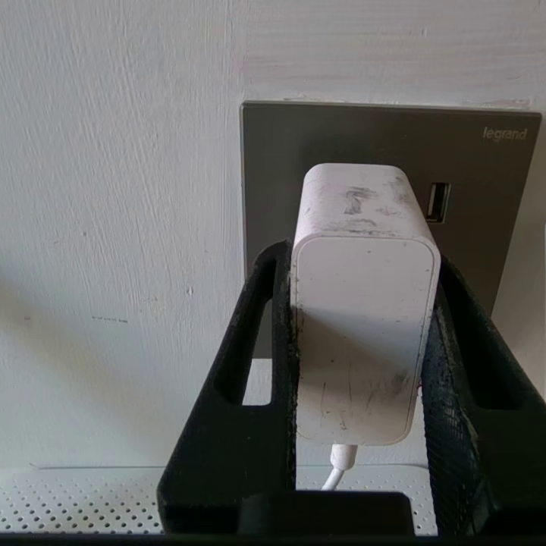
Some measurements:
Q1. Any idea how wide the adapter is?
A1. 2.9 centimetres

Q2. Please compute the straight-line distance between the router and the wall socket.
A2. 20.7 centimetres

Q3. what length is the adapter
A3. 7.0 centimetres

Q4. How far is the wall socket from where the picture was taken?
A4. 14.8 centimetres

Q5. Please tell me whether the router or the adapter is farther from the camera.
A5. the router

